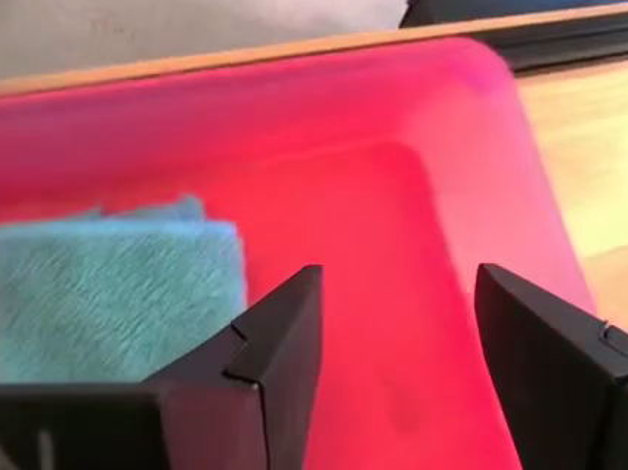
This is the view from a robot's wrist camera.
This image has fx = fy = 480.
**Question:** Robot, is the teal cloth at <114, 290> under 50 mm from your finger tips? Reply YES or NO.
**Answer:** NO

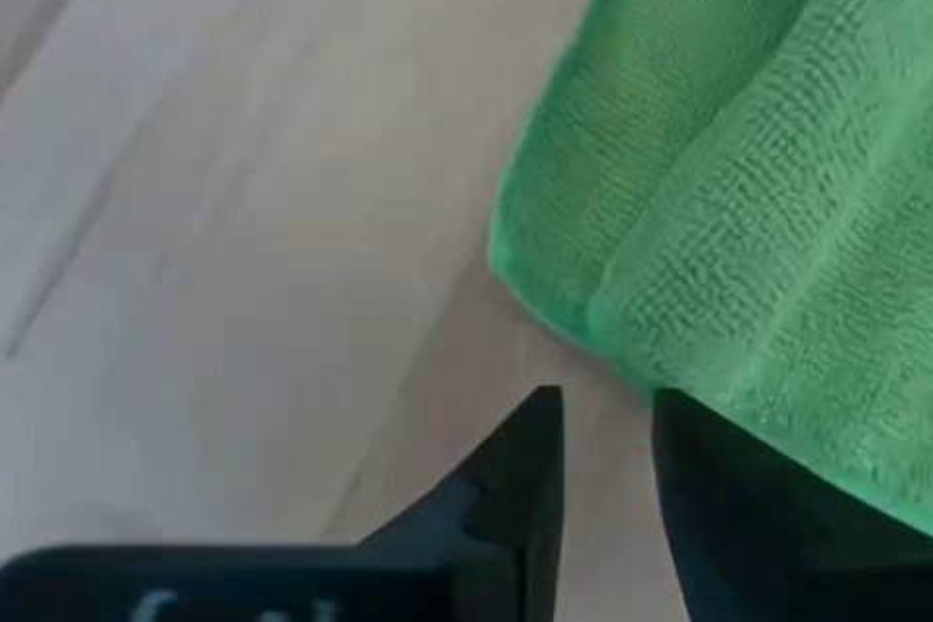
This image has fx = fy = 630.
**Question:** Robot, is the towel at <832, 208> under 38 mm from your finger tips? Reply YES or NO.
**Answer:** NO

